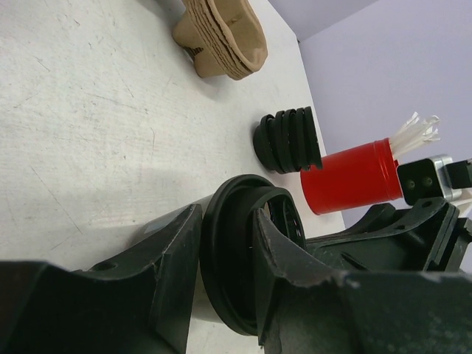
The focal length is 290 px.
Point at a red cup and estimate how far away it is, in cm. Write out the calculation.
Pixel: (358, 176)
Opposite edges: (344, 151), (357, 206)
Size in pixels = √((357 − 344)² + (206 − 151)²) = 57 px
Real size ≈ 9.9 cm
Distance from the camera = focal length × real size ÷ size in pixels = 290 × 9.9 ÷ 57 = 50.4 cm
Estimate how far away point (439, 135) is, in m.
0.649
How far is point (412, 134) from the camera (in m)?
0.459
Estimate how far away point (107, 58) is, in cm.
23.3
